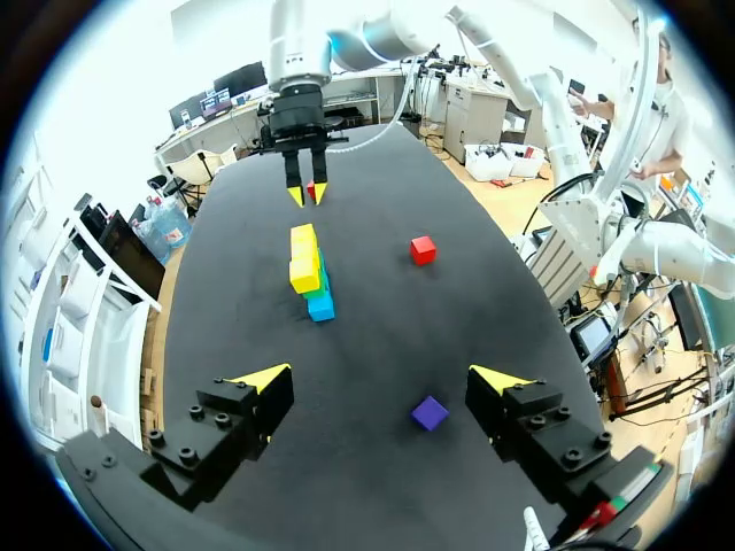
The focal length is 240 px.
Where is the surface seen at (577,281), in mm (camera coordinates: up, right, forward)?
(-3, 572, 525)

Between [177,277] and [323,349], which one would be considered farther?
[177,277]

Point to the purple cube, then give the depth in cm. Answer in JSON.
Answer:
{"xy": [430, 413], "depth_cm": 23.4}

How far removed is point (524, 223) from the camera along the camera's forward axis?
1.537m

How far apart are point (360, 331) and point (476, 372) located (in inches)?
9.50

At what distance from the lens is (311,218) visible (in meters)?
0.462

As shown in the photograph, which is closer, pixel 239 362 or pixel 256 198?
pixel 239 362

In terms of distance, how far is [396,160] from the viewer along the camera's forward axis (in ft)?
1.901

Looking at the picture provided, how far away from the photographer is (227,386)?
68 mm

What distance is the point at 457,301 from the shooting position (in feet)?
1.133

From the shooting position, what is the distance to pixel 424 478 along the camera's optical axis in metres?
0.211

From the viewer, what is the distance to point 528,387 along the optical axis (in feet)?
0.229

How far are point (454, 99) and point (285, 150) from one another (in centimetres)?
204.6

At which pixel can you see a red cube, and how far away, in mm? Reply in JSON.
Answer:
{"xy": [423, 248], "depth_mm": 364}

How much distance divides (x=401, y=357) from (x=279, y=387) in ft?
0.754

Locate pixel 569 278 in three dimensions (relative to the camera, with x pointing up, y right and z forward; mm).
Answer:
(7, 544, 535)

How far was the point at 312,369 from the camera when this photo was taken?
298 millimetres

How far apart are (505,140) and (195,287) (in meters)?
2.606

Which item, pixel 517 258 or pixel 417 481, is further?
pixel 517 258
